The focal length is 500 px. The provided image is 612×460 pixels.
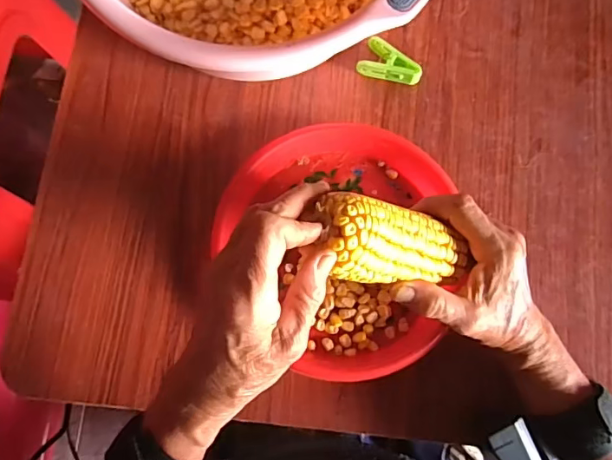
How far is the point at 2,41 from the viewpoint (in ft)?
1.707

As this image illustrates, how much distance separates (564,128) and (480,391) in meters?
0.253

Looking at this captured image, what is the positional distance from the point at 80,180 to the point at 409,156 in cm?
28.6

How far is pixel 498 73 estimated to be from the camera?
1.543ft

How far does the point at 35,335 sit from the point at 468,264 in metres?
0.342

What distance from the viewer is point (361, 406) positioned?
15.81 inches

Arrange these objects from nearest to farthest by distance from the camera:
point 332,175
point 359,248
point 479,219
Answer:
1. point 359,248
2. point 479,219
3. point 332,175

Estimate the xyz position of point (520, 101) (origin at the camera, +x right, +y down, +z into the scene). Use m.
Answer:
(0.200, -0.119, 0.464)

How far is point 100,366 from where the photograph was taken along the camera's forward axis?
401mm

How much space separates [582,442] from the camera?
0.356 meters

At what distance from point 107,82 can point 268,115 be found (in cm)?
15.0

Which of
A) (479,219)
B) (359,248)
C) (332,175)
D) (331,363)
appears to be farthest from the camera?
(332,175)

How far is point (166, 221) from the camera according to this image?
16.94 inches

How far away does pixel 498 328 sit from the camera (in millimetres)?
337

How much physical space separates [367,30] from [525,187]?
0.202 m

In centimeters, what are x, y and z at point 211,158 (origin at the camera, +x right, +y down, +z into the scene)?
(-8.4, -6.4, 44.3)

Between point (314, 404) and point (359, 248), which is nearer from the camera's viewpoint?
point (359, 248)

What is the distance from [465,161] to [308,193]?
0.212m

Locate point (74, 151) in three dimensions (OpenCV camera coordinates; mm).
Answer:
(-203, -69, 439)

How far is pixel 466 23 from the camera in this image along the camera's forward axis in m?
0.483

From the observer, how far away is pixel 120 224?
16.86 inches

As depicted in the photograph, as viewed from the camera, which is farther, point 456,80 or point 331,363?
point 456,80

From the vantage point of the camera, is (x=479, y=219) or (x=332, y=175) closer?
(x=479, y=219)
